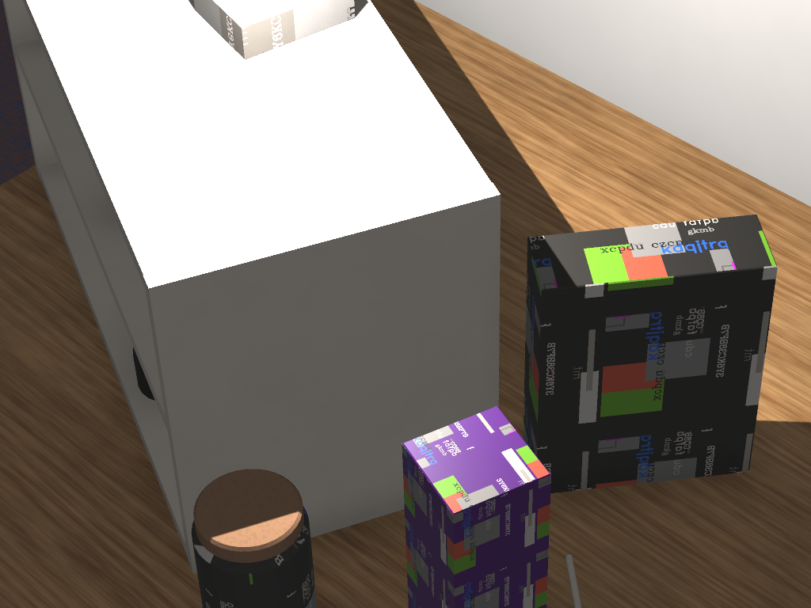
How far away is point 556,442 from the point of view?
140.7 cm

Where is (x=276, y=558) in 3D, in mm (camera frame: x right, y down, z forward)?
(-82, 163, 1238)

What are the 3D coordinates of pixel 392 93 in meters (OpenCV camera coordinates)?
(-0.009, -0.147, 1.352)

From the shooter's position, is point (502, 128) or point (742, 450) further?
point (502, 128)

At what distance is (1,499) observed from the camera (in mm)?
1455

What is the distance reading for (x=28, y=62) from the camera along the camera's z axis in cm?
161.9

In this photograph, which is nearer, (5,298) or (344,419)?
(344,419)

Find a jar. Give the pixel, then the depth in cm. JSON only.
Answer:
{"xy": [253, 543], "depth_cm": 122.6}

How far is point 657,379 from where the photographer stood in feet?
4.512

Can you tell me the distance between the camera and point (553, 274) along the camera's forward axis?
131.5 cm

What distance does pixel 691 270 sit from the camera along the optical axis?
1314 mm

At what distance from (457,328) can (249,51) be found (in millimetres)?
252

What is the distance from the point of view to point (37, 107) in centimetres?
158.6

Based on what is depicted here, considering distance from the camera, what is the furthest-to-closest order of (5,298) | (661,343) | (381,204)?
(5,298) > (661,343) > (381,204)

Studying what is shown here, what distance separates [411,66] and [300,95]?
8.4 cm

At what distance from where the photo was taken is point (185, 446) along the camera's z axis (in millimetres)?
1310

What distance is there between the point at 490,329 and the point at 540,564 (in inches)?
7.25

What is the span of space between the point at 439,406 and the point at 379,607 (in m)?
0.148
